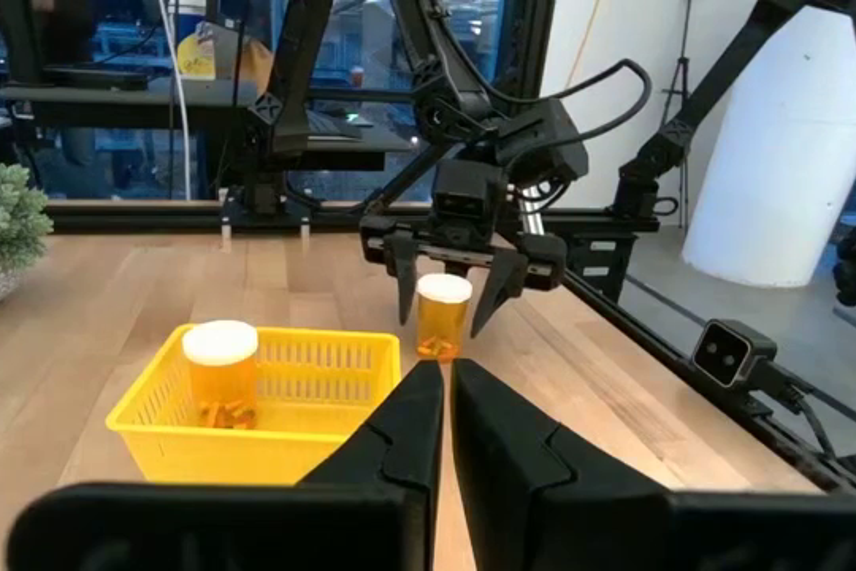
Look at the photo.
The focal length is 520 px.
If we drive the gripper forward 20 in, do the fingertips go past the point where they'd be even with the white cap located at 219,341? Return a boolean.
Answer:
True
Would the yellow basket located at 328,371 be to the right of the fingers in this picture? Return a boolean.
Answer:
False
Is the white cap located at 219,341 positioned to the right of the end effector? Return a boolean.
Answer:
False
